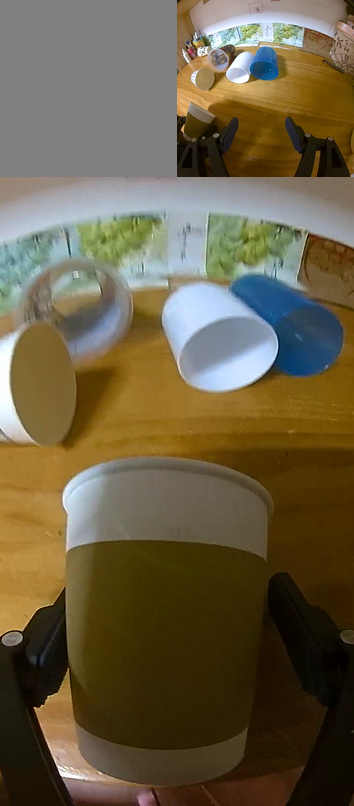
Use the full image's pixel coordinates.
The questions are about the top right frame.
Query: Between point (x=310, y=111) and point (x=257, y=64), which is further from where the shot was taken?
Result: point (x=257, y=64)
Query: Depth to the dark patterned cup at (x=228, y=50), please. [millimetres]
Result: approximately 260 millimetres
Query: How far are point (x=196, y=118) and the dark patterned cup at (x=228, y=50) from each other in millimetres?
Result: approximately 244 millimetres
